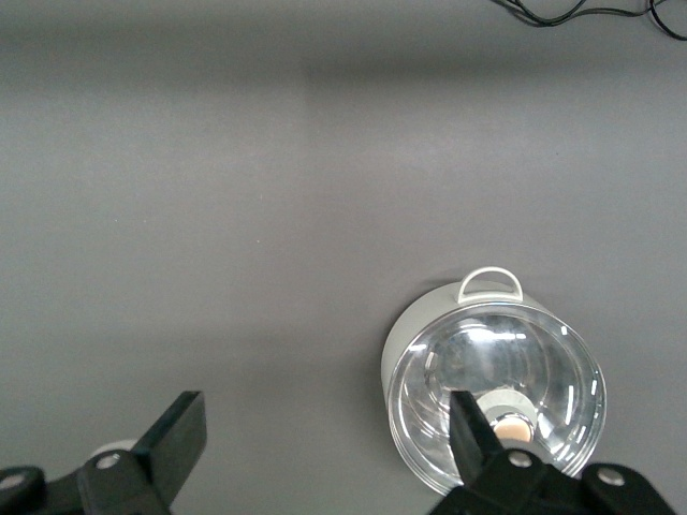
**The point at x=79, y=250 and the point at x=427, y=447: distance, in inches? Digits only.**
21.5

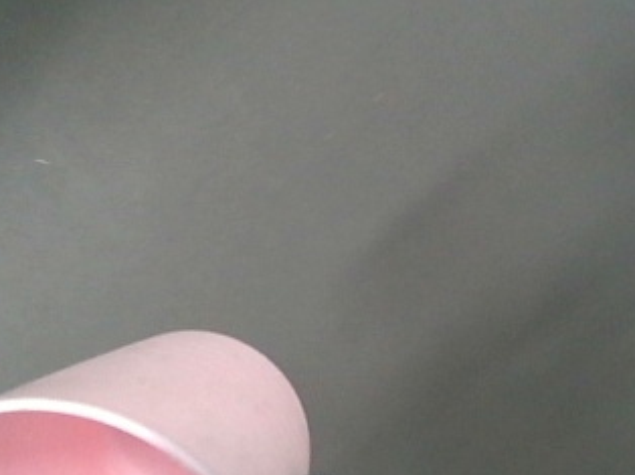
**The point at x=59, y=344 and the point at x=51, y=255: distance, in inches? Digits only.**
2.8

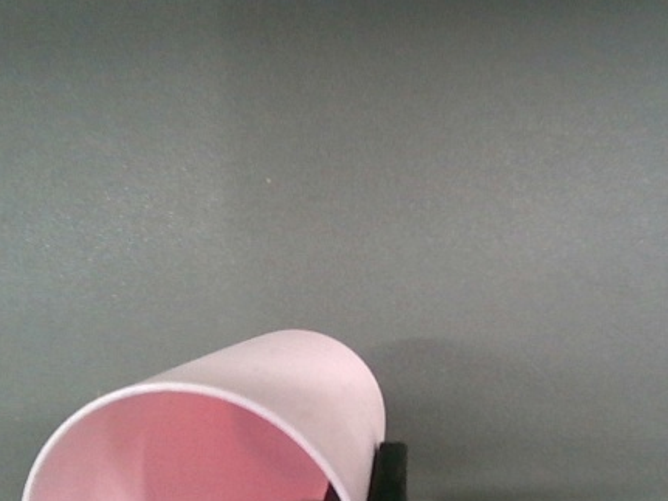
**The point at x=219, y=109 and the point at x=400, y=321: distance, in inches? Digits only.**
4.6

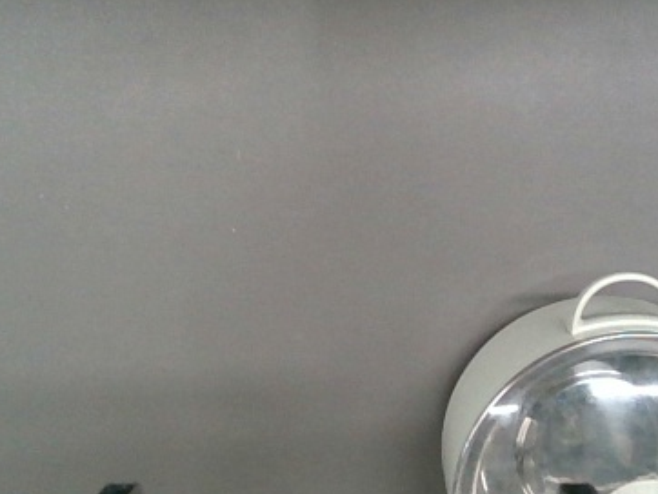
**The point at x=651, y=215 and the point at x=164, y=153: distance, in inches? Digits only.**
15.6

